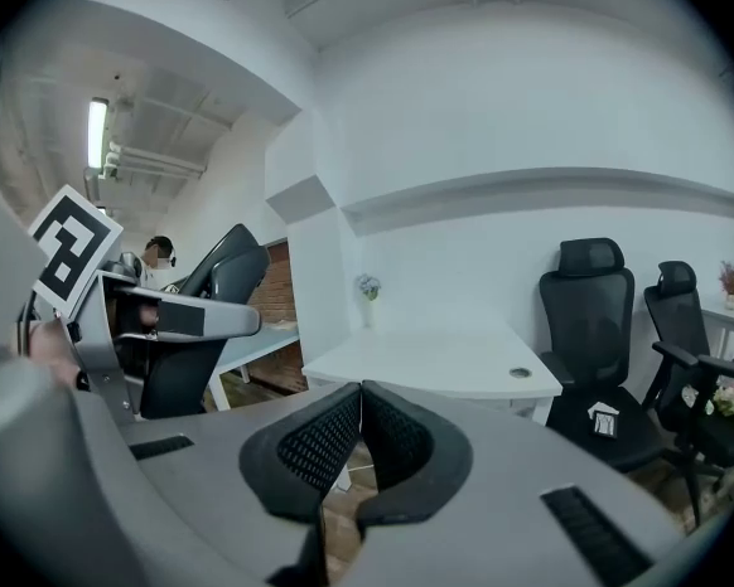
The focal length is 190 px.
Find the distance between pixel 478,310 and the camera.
around 92 centimetres

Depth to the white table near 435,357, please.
around 66 centimetres

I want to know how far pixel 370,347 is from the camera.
around 83 centimetres

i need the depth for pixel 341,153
around 96 centimetres

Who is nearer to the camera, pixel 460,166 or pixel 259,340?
pixel 460,166

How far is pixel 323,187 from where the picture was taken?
around 89 centimetres

